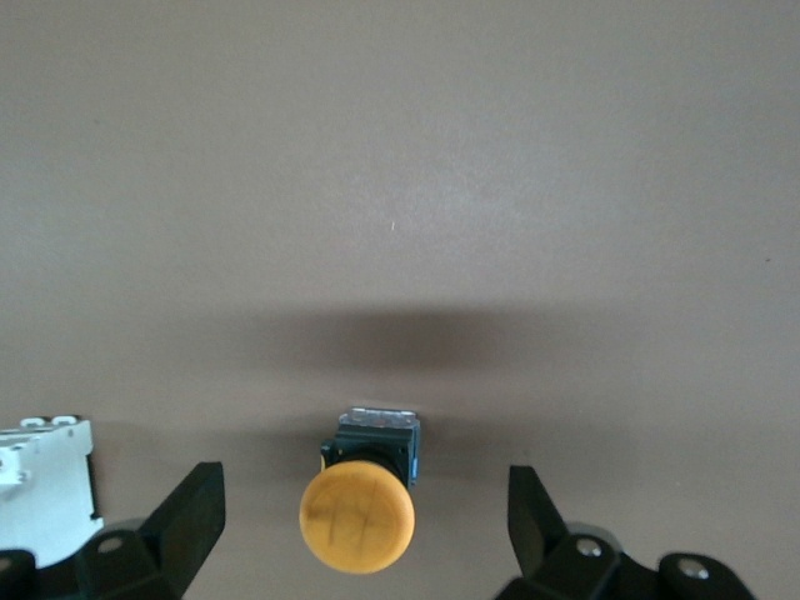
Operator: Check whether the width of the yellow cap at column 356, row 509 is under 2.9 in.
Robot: yes
